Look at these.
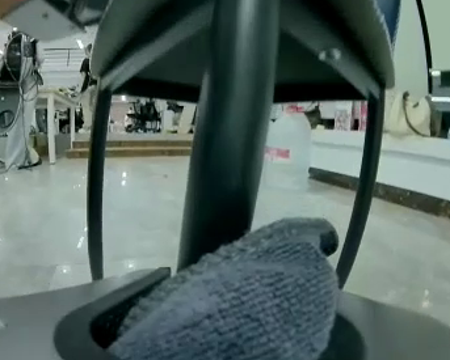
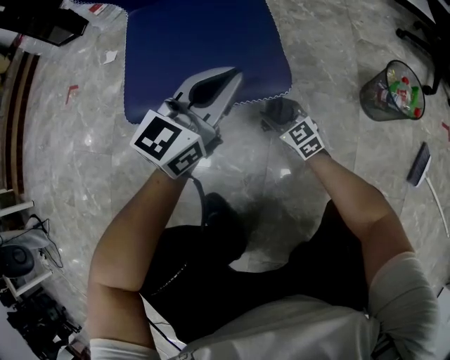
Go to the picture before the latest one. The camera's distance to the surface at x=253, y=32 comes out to 8 cm.
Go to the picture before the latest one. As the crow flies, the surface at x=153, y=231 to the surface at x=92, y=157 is 37 cm.
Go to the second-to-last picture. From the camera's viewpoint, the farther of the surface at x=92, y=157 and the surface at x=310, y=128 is the surface at x=310, y=128.
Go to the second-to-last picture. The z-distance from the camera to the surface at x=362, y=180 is 29 cm.
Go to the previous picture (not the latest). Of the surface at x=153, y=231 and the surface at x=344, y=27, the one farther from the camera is the surface at x=153, y=231.
